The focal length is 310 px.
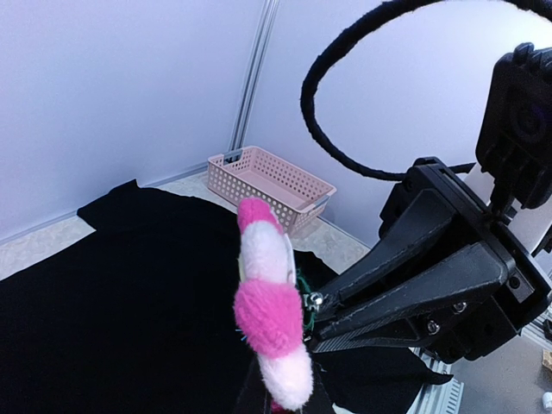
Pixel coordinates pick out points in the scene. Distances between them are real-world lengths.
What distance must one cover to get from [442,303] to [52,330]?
49.1 cm

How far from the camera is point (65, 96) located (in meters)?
0.455

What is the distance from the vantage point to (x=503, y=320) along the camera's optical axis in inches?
4.04

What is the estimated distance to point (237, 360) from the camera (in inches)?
16.30

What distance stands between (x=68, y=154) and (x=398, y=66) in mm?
775

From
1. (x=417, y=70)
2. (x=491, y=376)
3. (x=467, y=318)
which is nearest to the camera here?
(x=467, y=318)

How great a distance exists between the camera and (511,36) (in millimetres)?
467

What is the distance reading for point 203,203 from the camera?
2.362 feet

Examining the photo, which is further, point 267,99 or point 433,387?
point 267,99

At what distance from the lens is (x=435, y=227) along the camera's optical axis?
0.112 metres

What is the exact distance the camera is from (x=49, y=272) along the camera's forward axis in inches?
16.68

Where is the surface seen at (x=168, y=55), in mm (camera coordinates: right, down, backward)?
(-248, -347, -609)

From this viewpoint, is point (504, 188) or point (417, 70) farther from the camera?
point (417, 70)

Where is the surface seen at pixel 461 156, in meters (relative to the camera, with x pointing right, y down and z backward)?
(0.441, -0.122, -0.633)

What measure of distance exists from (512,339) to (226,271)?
0.732 metres

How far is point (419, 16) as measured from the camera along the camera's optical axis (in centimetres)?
57.3

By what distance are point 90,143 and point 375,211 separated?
0.731 metres

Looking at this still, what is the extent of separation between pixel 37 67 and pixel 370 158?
30.88 inches

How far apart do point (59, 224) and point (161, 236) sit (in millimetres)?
233

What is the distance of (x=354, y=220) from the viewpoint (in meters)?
0.851

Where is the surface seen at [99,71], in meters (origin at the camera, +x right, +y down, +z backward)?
(-0.351, -0.270, -0.491)

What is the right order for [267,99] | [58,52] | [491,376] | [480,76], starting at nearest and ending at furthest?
[58,52], [491,376], [480,76], [267,99]
